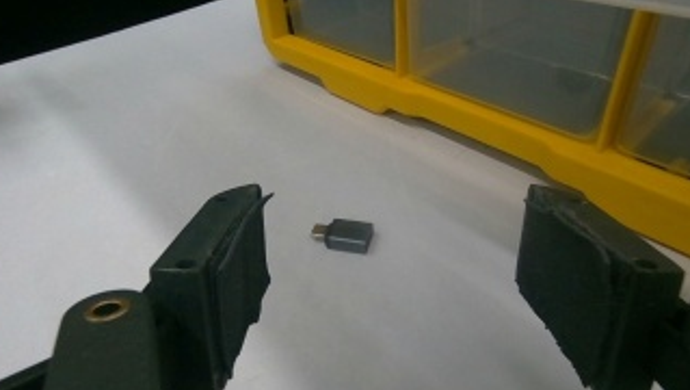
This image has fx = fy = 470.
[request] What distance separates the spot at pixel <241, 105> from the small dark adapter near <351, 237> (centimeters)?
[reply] 16.5
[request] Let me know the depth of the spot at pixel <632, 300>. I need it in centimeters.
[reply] 7.1
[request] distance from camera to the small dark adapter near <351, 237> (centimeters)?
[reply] 20.2
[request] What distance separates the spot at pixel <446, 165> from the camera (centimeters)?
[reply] 24.8
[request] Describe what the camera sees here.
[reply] A small dark adapter with a metal plug lies on a white surface between two dark gripper fingers. Behind it is a yellow-framed case with clear panels. The top left corner of the view is black.
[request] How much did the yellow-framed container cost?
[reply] Can't tell from the photo
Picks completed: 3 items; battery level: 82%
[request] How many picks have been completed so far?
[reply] 3 items have been picked so far.
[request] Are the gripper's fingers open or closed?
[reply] Open, with a gap between them
